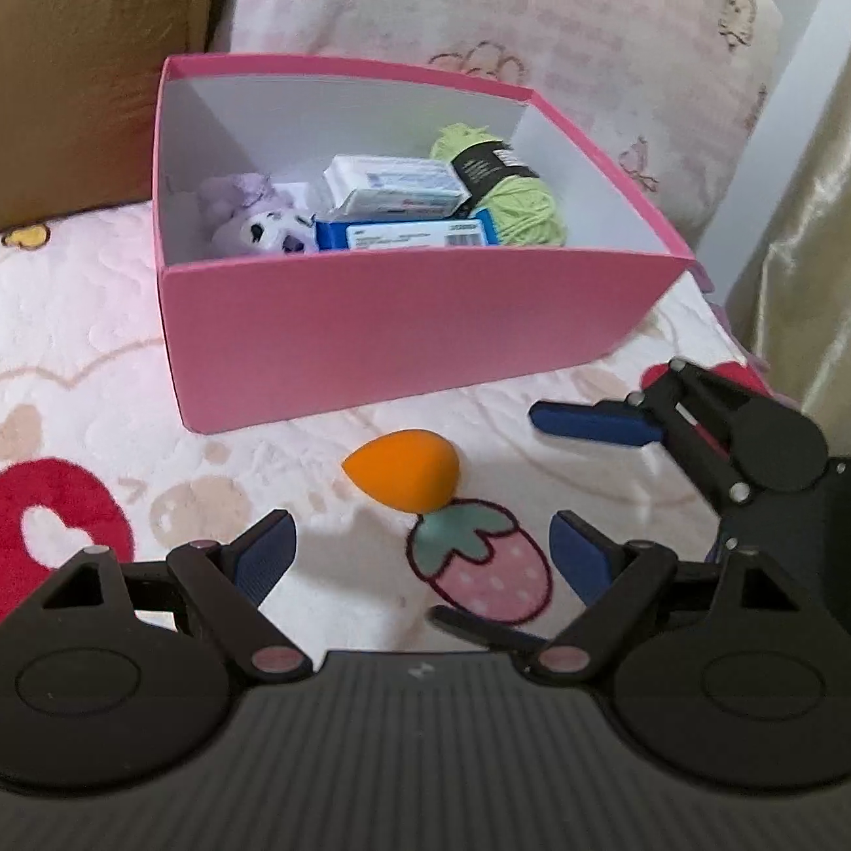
Should the camera pan right to bring the pink box at column 266, row 338 to the centre of the shot?
no
Taking x to grow rightward, would the offset dx = x_centre - x_object for the pink box at column 266, row 338 be positive or negative?
positive
